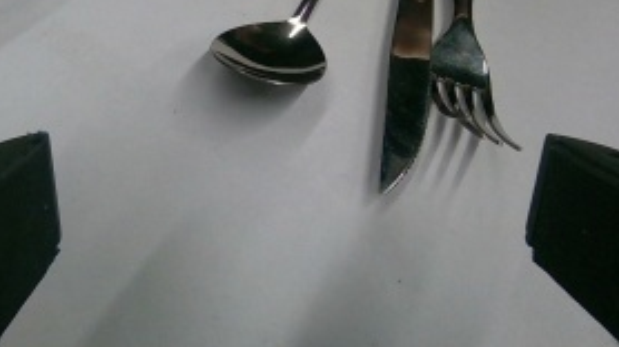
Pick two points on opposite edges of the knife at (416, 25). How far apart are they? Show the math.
True size ~ 1.4 cm
Edges: (394, 24), (430, 27)
Size in the image = sqrt((430 - 394)**2 + (27 - 24)**2) = 36 px
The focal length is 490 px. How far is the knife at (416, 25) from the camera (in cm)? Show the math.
Depth = focal length * true size / size in the image = 490 * 1.4 / 36 = 19.1 cm
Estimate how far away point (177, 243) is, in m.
0.128
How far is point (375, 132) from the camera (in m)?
0.157
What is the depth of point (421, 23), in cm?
18.0
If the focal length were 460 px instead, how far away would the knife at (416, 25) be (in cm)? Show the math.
Depth = focal length * true size / size in the image = 460 * 1.4 / 36 = 17.9 cm
